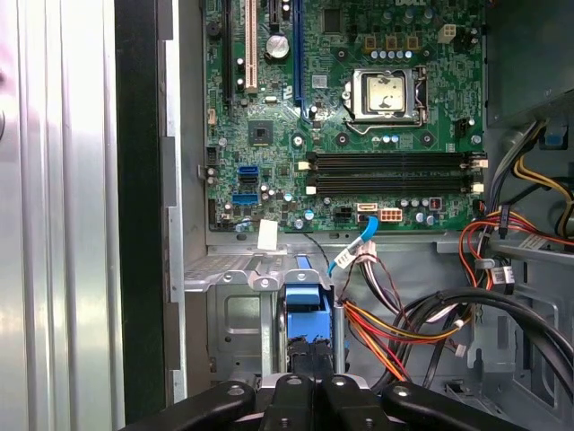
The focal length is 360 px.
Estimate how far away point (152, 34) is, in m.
0.16
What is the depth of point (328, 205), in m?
0.31
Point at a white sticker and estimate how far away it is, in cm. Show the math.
Position in the image: (267, 226)
Edges: (267, 249), (268, 220)
Apparent size = √((268 − 267)² + (249 − 220)²) = 29 px
Real size ≈ 2.3 cm
Depth = focal length × real size ÷ apparent size = 360 × 2.3 ÷ 29 = 28.6 cm
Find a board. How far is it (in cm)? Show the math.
Position in the image: (342, 30)
Edges: (208, 115), (482, 115)
Apparent size = 482 − 208 = 274 px
Real size ≈ 24.3 cm
Depth = focal length × real size ÷ apparent size = 360 × 24.3 ÷ 274 = 31.9 cm
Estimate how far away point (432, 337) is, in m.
0.26
